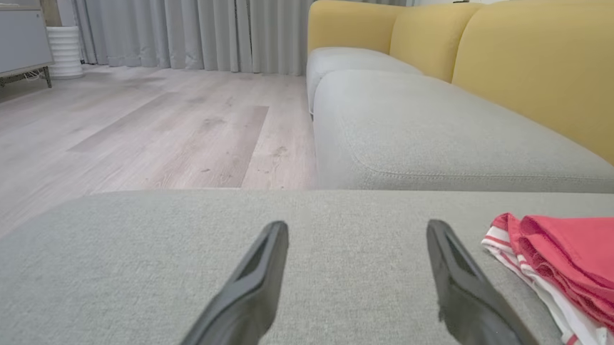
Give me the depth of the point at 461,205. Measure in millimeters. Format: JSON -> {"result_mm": 362}
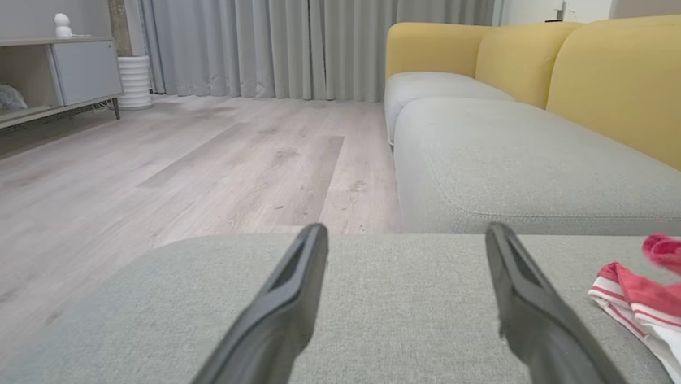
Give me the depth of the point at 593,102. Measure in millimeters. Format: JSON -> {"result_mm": 1169}
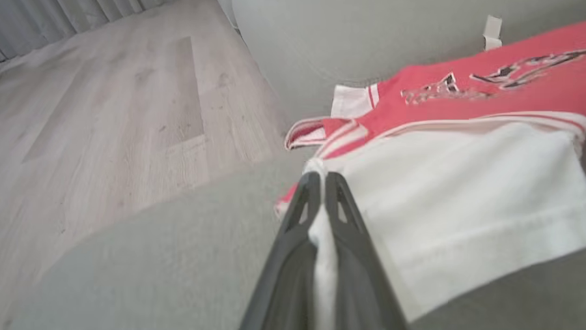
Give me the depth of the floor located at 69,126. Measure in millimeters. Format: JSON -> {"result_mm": 1440}
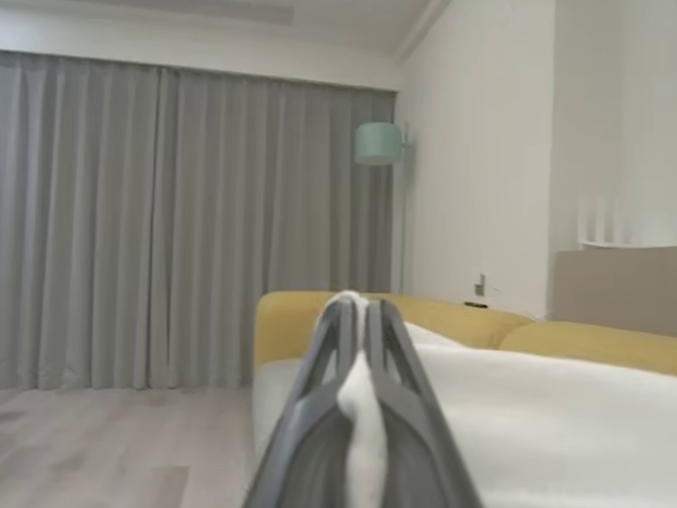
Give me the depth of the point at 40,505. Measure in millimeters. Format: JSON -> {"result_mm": 1653}
